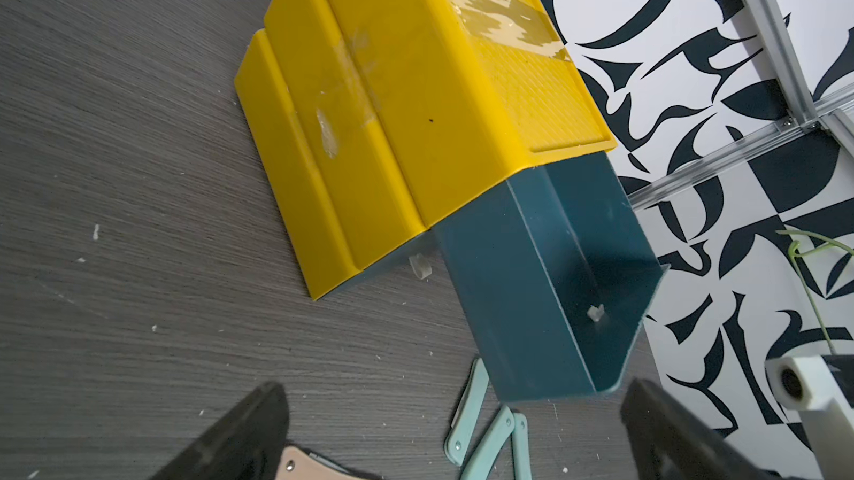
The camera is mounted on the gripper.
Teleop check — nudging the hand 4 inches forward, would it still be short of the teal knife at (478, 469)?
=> yes
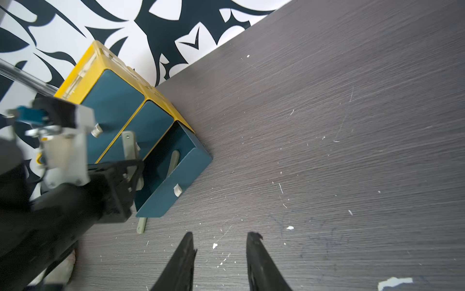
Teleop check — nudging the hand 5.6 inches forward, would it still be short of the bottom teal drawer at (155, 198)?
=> yes
